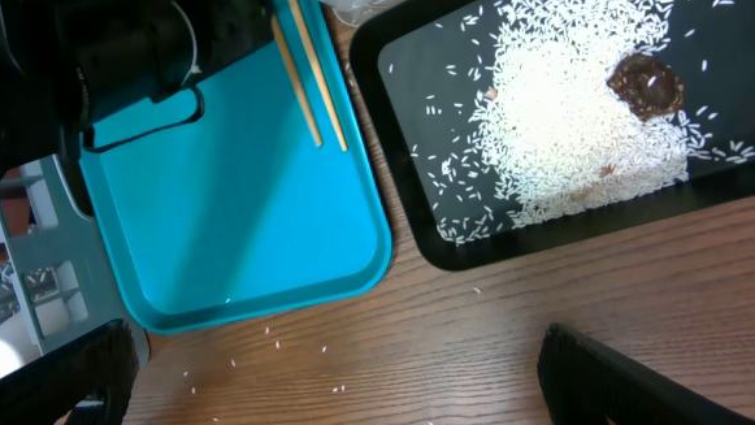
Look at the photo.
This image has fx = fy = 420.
**What would a ruler say the brown scrap is, lengthwise?**
roughly 4.3 cm

**Of the brown scrap and the black tray at x=445, y=250, which is a longer way from the camera?**
the black tray

**Checking: how far is the teal tray at x=248, y=217 from my camera right now?**
roughly 39.2 cm

